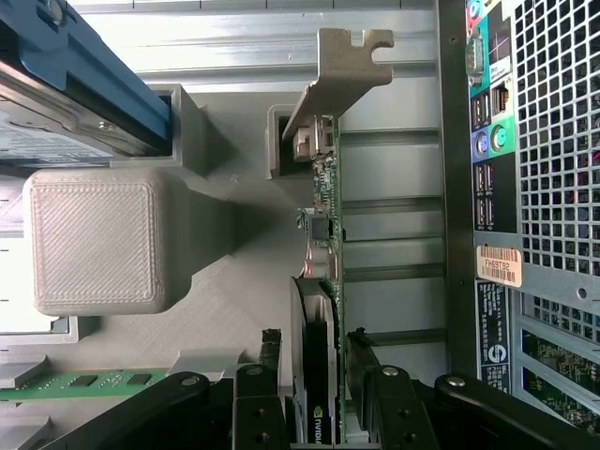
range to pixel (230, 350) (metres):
0.212
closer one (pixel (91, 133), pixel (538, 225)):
pixel (91, 133)
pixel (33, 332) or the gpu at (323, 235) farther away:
pixel (33, 332)
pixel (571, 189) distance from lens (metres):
0.133
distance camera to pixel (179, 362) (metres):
0.203
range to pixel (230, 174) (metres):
0.210
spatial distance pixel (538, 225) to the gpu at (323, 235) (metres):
0.093
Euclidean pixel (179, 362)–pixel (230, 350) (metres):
0.029
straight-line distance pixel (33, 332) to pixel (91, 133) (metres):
0.130
